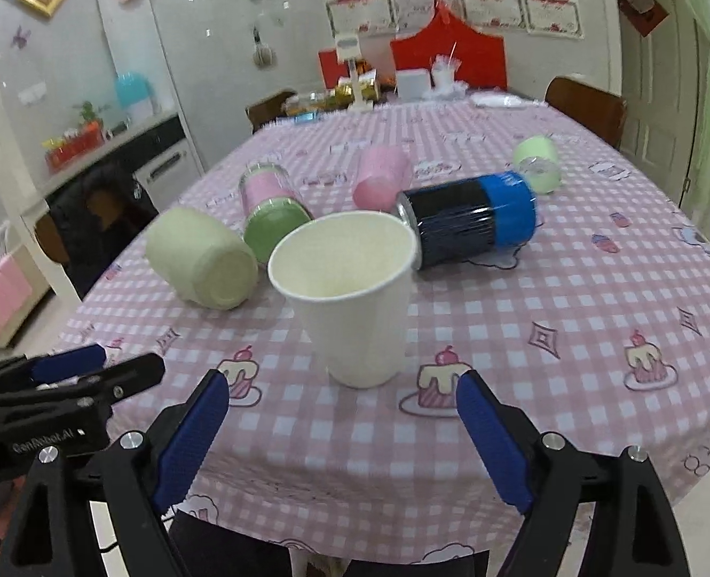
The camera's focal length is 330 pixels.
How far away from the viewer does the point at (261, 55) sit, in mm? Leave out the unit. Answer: 1144
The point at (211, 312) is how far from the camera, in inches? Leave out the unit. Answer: 10.9
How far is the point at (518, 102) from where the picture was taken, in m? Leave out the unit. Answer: 0.675
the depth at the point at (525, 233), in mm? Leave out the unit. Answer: 245
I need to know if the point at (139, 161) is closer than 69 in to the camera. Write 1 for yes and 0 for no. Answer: 1
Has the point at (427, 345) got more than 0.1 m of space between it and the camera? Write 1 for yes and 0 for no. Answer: 1
